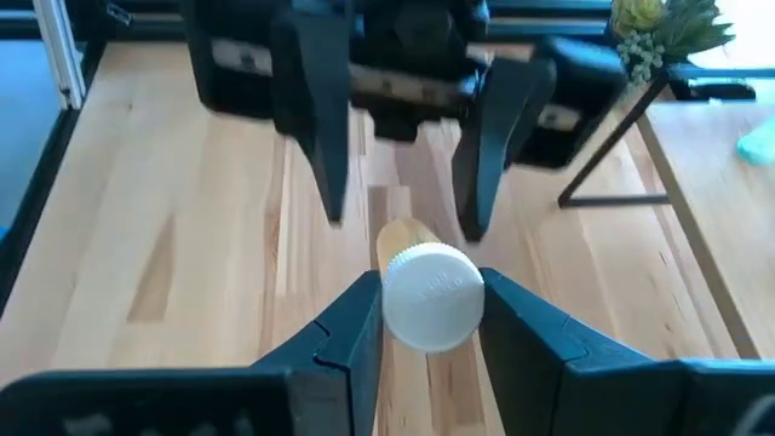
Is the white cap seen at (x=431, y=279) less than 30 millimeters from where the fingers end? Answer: Yep.
